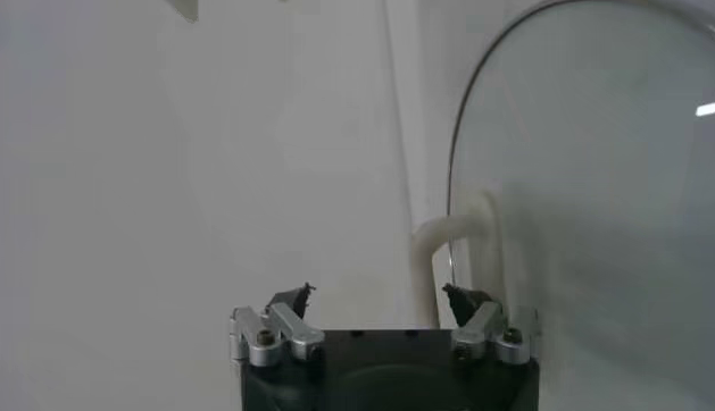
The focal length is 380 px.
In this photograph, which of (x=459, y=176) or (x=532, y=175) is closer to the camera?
(x=532, y=175)

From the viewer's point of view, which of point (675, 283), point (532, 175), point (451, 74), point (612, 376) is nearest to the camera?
point (675, 283)

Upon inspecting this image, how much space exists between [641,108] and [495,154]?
11.4cm

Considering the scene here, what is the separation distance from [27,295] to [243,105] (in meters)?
0.36

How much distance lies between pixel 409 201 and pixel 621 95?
0.36 metres

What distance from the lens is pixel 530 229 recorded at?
0.21 meters

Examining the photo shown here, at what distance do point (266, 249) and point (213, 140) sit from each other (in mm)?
161

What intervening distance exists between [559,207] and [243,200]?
40.7 centimetres

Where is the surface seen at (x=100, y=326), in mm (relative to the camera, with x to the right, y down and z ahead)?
(-328, 154, 472)

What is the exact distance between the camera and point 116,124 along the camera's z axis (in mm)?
472

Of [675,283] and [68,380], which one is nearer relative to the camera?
[675,283]

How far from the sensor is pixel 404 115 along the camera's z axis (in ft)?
1.54

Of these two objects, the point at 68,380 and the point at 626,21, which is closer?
the point at 626,21

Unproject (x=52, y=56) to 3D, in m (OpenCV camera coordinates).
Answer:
(-0.377, -0.185, 0.460)

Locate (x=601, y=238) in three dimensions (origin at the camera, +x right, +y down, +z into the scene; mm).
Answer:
(103, 14, 156)

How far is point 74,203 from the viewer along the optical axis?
0.46m

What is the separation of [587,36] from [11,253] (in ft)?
2.02

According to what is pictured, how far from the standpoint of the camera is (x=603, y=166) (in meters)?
0.15

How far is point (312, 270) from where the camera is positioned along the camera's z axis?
1.699 feet

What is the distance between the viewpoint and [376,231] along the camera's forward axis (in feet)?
1.74

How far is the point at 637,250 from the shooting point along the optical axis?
0.455 ft

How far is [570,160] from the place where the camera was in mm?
170

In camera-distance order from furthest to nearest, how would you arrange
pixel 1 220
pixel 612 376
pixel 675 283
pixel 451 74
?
1. pixel 1 220
2. pixel 451 74
3. pixel 612 376
4. pixel 675 283
